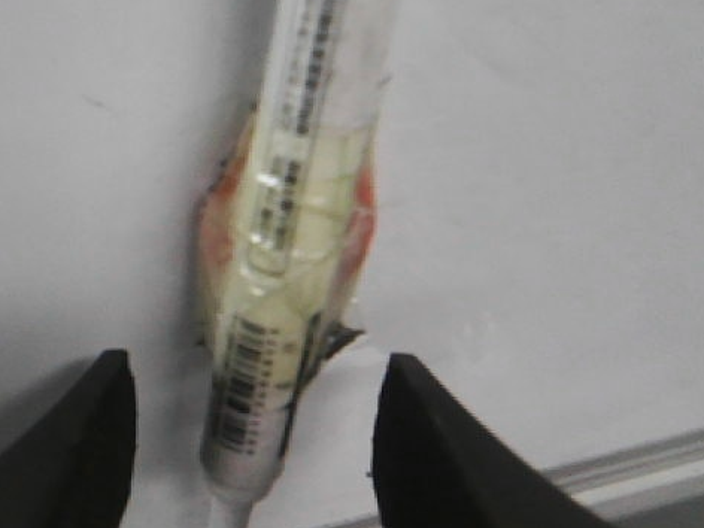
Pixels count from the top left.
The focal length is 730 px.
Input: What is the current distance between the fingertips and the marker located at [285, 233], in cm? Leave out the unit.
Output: 3.0
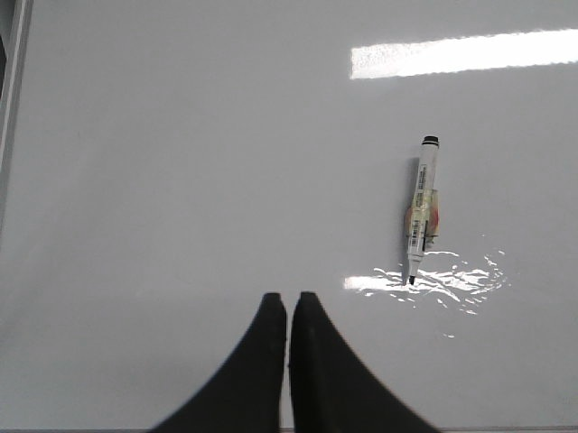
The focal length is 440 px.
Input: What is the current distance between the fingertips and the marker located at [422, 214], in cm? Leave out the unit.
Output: 30.8
